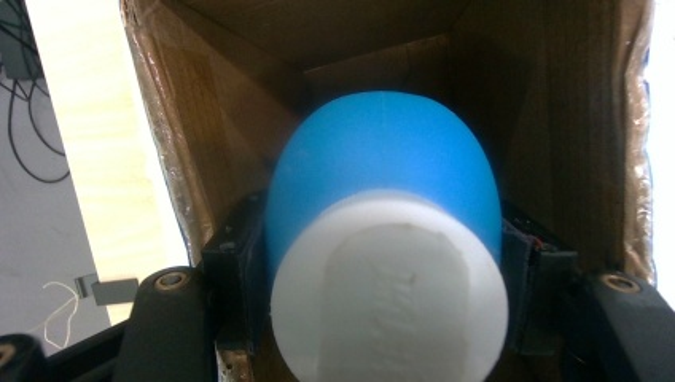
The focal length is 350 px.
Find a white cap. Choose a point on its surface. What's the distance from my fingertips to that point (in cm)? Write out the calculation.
Where the fingertips would meet: pixel (367, 214), depth ≈ 11.4 cm
White cap: pixel (390, 314), depth ≈ 6.0 cm
Forward = object depth - fingertip depth = 6.0 - 11.4 = -5.4 cm
Right of the fingertips ≈ 0.0 cm
Down from the fingertips ≈ 1.4 cm
Distance = √(forward² + right² + down²) = √((-5.4)² + 0.0² + 1.4²) = 5.6 cm
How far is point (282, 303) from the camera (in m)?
0.06
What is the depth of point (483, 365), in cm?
6.1
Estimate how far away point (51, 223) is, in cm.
106.8
